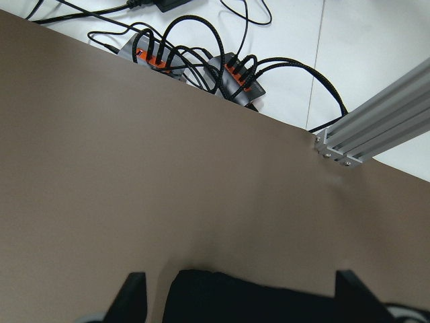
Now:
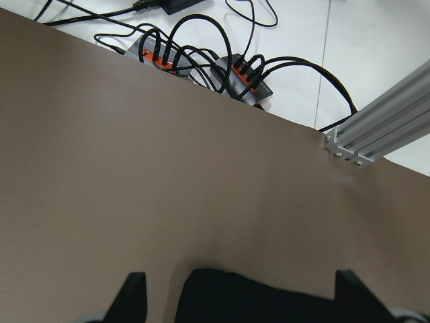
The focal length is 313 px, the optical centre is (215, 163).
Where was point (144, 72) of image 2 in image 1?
[138, 73]
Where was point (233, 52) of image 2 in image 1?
[226, 52]
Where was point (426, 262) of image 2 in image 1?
[411, 260]
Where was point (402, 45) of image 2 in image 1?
[394, 45]
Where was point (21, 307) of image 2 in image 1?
[16, 305]
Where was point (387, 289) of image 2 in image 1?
[372, 286]
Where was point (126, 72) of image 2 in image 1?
[120, 72]
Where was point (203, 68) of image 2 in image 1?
[197, 68]
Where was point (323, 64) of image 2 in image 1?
[315, 65]
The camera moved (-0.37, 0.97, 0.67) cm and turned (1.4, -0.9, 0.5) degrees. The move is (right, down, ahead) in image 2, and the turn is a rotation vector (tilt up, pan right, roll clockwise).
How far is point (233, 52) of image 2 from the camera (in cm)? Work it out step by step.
Match in image 1: (226, 52)
Lens distortion: small
Corrected for the turn = (226, 52) rotated by (-1.4, 0.9, -0.5) degrees = (230, 60)
Parallax in y = 60 − 52 = 8 px, too small to triangulate
Depth by eye ≈ 49.6 cm
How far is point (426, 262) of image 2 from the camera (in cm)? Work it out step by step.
Match in image 1: (411, 260)
Lens distortion: small
Corrected for the turn = (411, 260) rotated by (-1.4, 0.9, -0.5) degrees = (420, 268)
Parallax in x = 420 − 426 = -6 px, too small to triangulate
Depth by eye ≈ 39.4 cm
